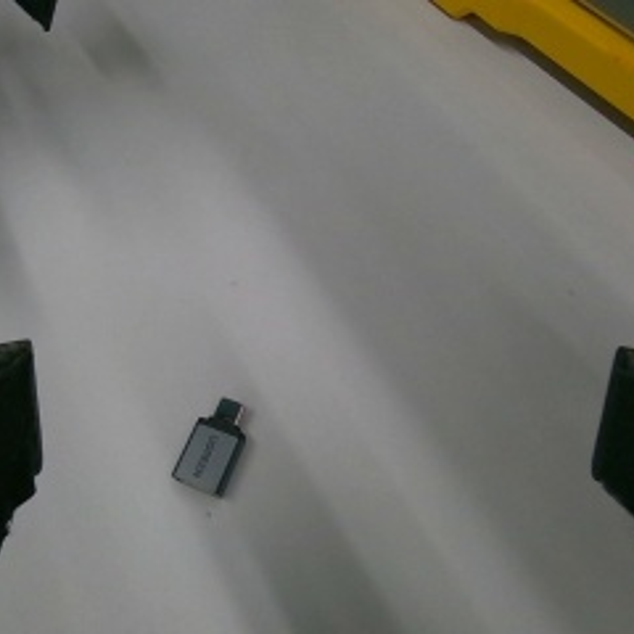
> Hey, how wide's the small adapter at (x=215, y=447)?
1.5 cm.
